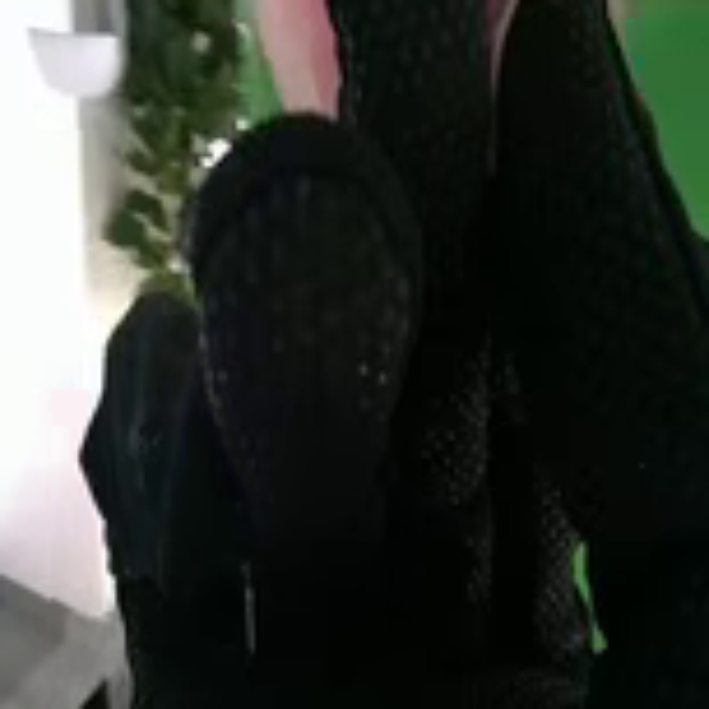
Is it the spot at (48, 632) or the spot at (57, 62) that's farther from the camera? The spot at (48, 632)
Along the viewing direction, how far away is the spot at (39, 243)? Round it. Approximately 2.5 m
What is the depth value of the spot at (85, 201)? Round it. Approximately 2.4 m
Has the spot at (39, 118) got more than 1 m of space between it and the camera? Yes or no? Yes
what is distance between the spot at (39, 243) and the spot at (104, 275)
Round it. Approximately 0.3 m
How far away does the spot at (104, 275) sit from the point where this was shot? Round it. Approximately 2.5 m
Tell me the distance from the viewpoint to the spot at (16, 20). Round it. Approximately 2.3 m
